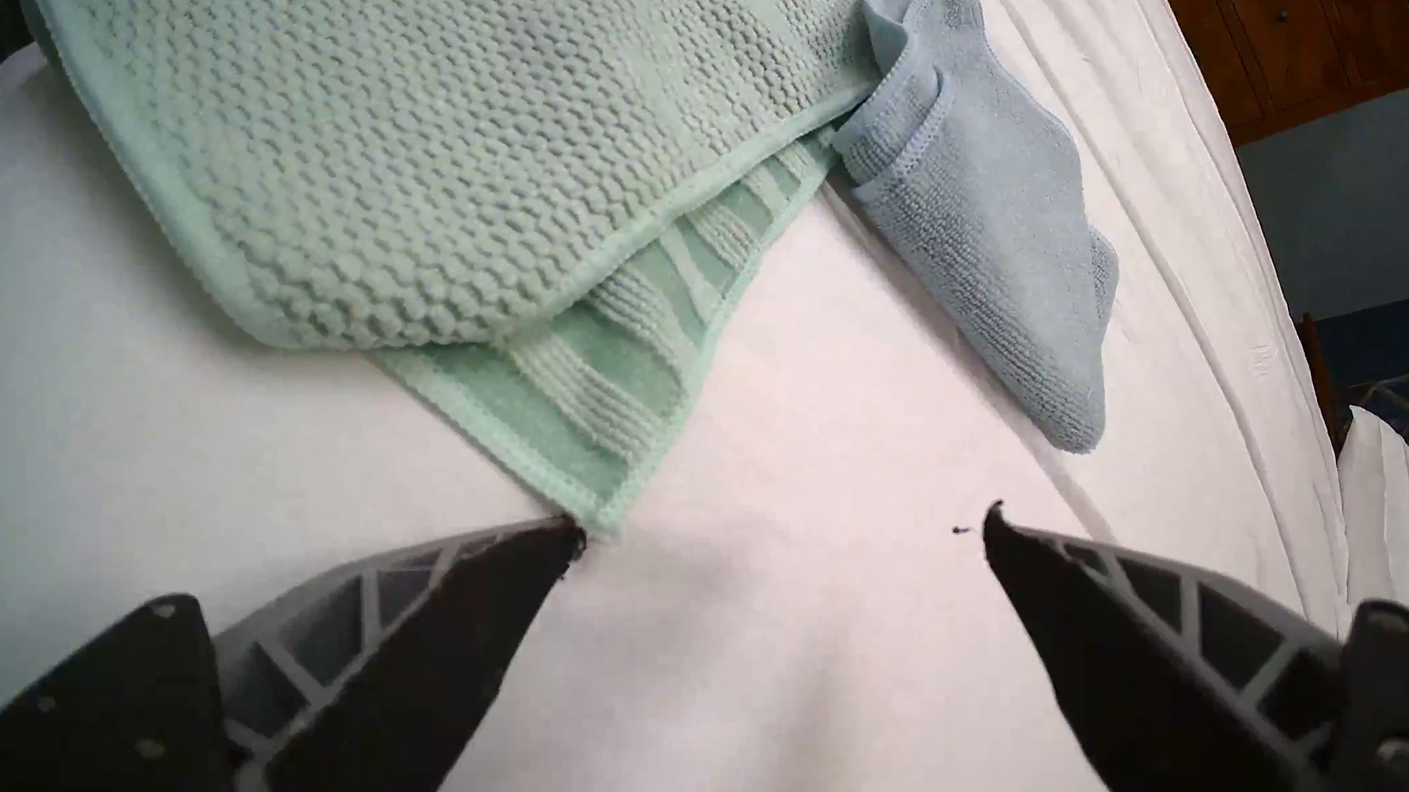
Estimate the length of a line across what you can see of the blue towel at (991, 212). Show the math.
Real size ≈ 16.3 cm
Opposite edges: (863, 4), (1103, 395)
Apparent size = √((1103 − 863)² + (395 − 4)²) = 459 px
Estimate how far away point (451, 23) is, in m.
0.124
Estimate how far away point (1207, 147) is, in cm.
67.2
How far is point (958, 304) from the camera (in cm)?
20.1
